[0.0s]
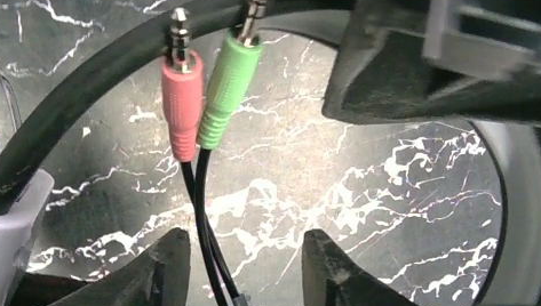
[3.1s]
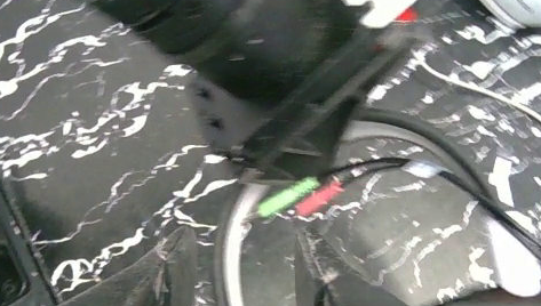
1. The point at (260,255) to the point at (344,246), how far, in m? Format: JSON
{"answer_m": 0.075}
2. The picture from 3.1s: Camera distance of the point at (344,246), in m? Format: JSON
{"answer_m": 0.432}
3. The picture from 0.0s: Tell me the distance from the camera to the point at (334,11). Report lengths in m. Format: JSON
{"answer_m": 0.105}
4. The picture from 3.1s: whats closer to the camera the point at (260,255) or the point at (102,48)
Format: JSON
{"answer": "point at (260,255)"}
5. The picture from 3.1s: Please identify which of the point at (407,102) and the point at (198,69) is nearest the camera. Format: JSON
{"answer": "point at (198,69)"}
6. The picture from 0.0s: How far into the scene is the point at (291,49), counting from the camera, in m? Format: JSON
{"answer_m": 0.344}
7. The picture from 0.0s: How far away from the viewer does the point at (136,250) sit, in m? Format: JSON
{"answer_m": 0.322}
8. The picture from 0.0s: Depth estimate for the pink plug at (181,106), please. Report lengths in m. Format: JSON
{"answer_m": 0.116}
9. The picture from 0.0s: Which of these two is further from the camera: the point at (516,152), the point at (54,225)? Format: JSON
{"answer": "point at (54,225)"}
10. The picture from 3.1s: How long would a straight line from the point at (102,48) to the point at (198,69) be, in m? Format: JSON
{"answer_m": 0.381}
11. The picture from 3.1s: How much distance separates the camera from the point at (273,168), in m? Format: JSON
{"answer_m": 0.252}
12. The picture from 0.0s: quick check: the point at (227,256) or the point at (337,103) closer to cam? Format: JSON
{"answer": "point at (337,103)"}
